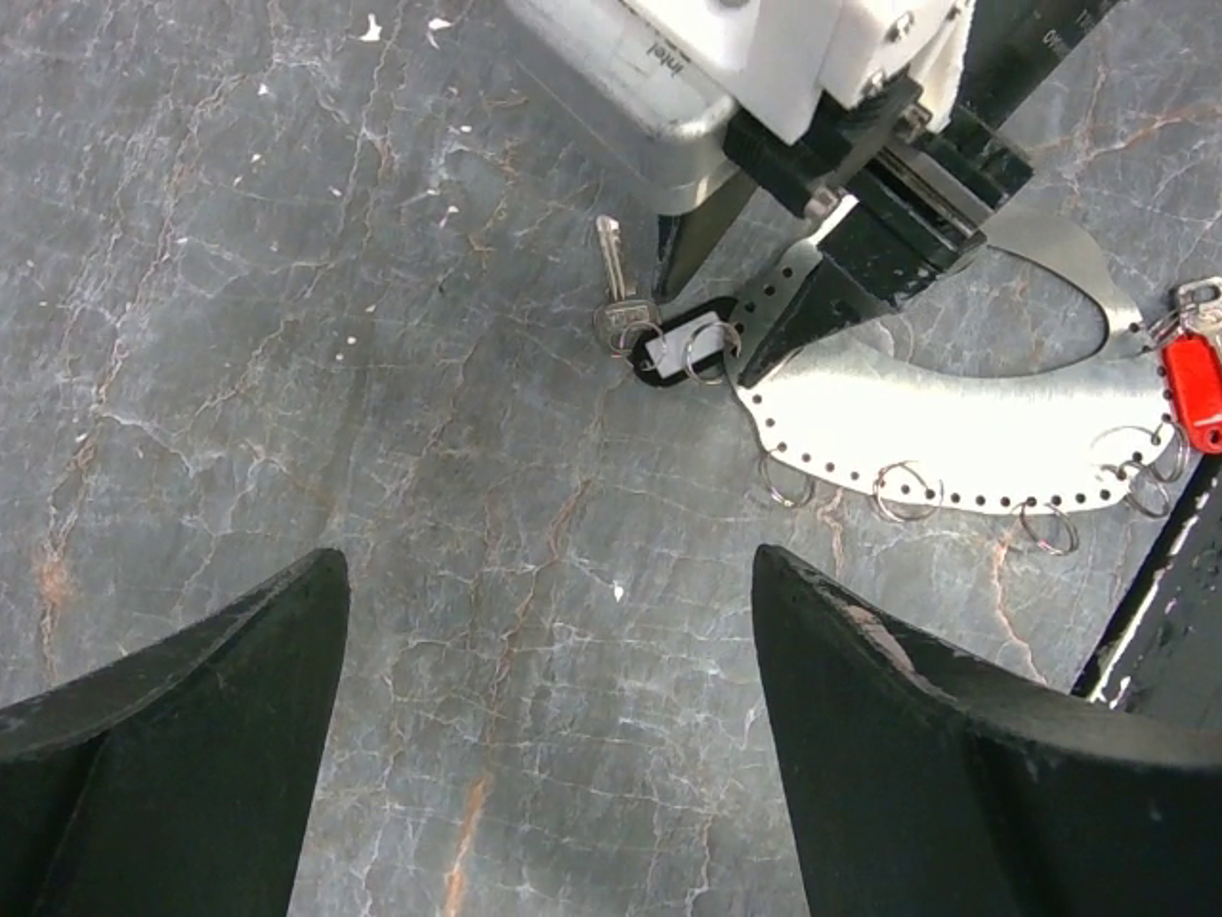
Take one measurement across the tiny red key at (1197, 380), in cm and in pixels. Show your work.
Real size ≈ 4.6 cm
Opposite edges: (1183, 335), (1220, 454)
Apparent size = sqrt((1220 - 1183)^2 + (454 - 335)^2) = 125 px
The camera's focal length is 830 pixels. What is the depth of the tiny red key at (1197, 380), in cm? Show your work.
Depth = focal length * real size / apparent size = 830 * 4.6 / 125 = 30.5 cm
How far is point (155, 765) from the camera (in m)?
0.078
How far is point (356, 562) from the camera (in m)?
0.292
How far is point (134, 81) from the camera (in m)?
0.302
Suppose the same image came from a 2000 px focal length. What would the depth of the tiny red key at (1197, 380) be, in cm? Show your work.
Depth = focal length * real size / apparent size = 2000 * 4.6 / 125 = 73.6 cm
